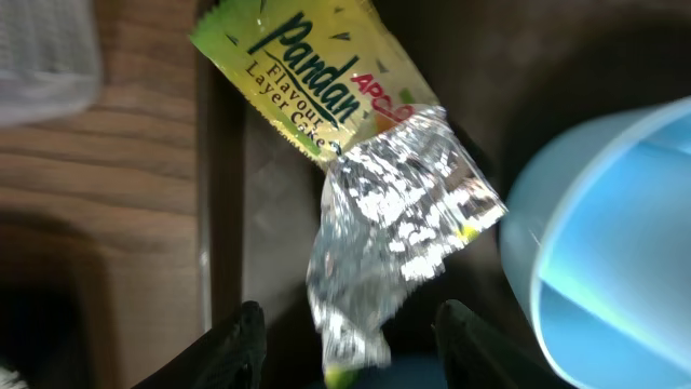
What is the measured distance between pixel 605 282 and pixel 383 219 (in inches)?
3.02

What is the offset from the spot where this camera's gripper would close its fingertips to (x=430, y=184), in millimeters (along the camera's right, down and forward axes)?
(30, -38, 27)

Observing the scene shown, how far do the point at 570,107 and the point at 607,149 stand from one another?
0.167 ft

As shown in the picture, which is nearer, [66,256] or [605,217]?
[605,217]

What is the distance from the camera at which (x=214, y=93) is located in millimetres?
132

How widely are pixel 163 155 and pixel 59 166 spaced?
41 mm

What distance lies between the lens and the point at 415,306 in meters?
0.172

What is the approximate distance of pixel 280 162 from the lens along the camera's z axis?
0.475ft

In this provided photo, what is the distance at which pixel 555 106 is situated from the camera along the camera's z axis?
0.495ft

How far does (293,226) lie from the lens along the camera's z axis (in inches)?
6.03

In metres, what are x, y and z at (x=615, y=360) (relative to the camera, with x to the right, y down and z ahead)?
(0.114, 0.070, 0.148)

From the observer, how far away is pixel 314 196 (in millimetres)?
150

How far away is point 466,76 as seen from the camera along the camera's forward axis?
143 mm

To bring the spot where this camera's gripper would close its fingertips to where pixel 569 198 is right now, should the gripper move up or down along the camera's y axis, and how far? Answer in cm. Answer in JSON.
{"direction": "up", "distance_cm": 3.3}

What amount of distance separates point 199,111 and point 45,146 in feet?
0.199

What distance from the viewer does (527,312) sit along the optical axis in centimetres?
12.4

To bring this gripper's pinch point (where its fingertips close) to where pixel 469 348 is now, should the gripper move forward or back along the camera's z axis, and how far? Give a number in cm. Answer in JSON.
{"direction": "back", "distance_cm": 2.2}

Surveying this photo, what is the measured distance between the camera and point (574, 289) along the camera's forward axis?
5.05 inches

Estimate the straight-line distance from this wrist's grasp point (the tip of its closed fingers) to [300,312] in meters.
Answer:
0.077

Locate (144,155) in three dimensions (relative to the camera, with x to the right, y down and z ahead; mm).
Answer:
(-82, -16, 140)

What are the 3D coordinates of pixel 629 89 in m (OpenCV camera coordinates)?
(0.124, -0.047, 0.152)

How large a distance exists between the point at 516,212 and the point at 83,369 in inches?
8.17

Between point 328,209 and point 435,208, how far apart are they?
1.48 inches

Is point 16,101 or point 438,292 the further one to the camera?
point 438,292

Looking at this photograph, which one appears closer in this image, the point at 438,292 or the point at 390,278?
the point at 390,278
